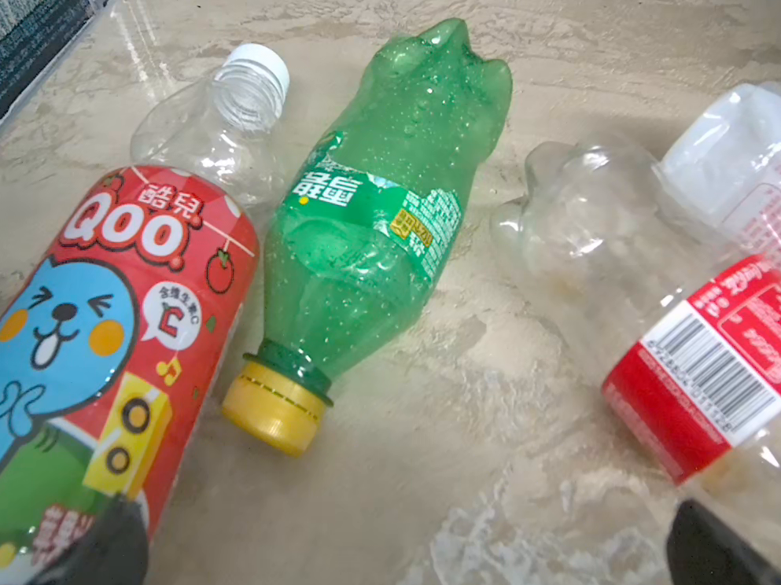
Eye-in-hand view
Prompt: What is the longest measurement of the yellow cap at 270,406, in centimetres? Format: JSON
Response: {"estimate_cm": 2.8}

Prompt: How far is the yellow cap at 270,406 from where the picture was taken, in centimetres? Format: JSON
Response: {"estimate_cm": 15.3}

